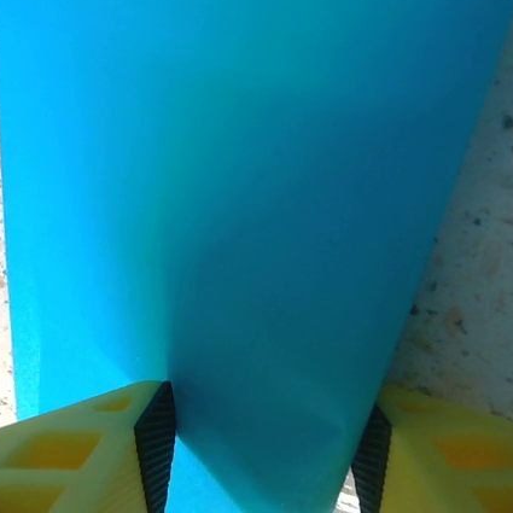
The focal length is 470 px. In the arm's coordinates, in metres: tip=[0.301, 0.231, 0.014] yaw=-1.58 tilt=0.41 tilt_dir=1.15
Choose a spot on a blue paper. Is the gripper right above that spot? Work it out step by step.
Blue paper: at (237, 114)
Going straight down, the gripper lands at: (260, 403)
Error right in the image ≈ -0.005 m
Error up in the image ≈ 0.056 m
Image right, in the arm's axes = (cos(yaw), sin(yaw)) = (cos(-1.58), sin(-1.58)) = (-0.009, -1.000)
Image up, in the arm's axes = (-sin(yaw), cos(yaw)) = (1.000, -0.009)
Move = error right · image right + error up · image up = -0.005 · (-0.009, -1.000) + 0.056 · (1.000, -0.009) = (0.056, 0.004) m
New position = tip + move = (0.301, 0.231) + (0.056, 0.004) = (0.357, 0.235) m
Distance to move = √(0.056² + 0.004²) = 0.056 m
Lined up (within 0.02 m)? 0.056 ≥ 0.02, so no
